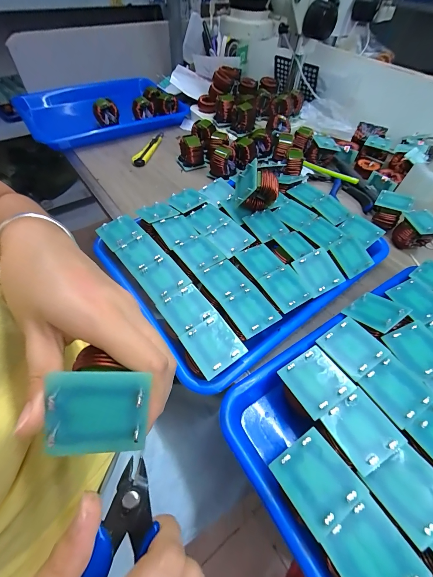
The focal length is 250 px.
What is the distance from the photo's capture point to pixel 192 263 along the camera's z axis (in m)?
0.29

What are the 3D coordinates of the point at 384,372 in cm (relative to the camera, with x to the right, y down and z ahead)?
(14.8, 7.5, 22.4)

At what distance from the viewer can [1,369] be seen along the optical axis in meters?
0.18

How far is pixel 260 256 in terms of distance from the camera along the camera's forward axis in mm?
303

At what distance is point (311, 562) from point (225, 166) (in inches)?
19.16

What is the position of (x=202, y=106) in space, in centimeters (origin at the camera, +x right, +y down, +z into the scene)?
(-3.3, -42.3, 59.1)

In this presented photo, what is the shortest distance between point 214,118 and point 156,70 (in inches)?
14.55

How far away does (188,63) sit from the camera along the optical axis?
0.72 meters

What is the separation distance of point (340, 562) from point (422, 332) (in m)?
0.20

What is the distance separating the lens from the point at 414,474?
179mm

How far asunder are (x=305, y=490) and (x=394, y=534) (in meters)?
0.05

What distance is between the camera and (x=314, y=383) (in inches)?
8.46

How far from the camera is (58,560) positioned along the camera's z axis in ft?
0.34

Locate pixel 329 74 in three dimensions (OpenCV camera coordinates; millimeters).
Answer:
(266, -502, 596)

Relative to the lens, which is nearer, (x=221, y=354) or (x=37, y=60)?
(x=221, y=354)

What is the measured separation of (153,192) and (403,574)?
0.50 metres

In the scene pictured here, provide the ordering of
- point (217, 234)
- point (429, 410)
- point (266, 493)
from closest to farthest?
point (266, 493) < point (429, 410) < point (217, 234)

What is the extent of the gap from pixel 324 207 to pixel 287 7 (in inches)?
18.60

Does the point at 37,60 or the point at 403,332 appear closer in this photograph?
the point at 403,332

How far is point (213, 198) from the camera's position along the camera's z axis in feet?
1.18

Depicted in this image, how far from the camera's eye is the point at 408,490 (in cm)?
17.3

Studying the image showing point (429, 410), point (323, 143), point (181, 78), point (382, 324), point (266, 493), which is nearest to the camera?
point (266, 493)
